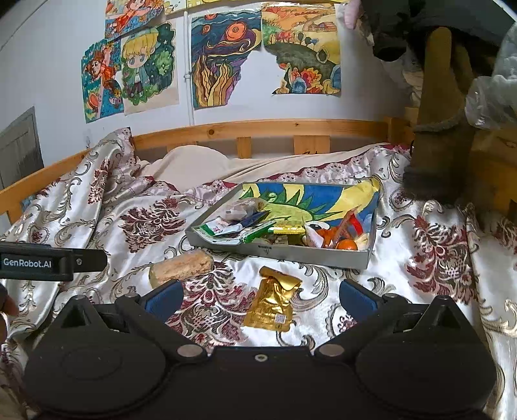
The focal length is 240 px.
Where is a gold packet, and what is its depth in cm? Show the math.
Pixel: (274, 304)
Opposite edges: (254, 296), (293, 309)
Apparent size = √((293 - 254)² + (309 - 296)²) = 41 px
True size ≈ 5.8 cm
Depth = focal length × true size / apparent size = 240 × 5.8 / 41 = 34.0 cm
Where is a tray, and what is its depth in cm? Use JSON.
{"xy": [362, 260], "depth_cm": 32.9}
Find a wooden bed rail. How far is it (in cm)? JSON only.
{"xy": [258, 128], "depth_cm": 73.7}
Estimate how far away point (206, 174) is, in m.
0.699
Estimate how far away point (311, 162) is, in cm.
67.3
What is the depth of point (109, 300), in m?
0.325
